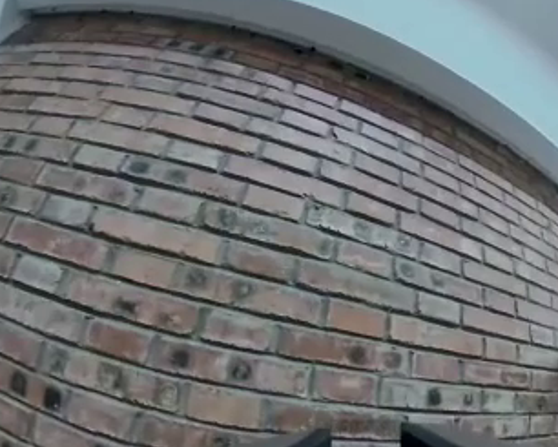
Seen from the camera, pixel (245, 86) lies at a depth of 675 millimetres.
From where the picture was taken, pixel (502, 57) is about 864 millimetres away.
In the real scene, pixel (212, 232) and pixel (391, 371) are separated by 385 millimetres, point to point.
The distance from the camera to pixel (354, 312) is 437 millimetres.
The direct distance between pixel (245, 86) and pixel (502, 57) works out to 1045 millimetres.
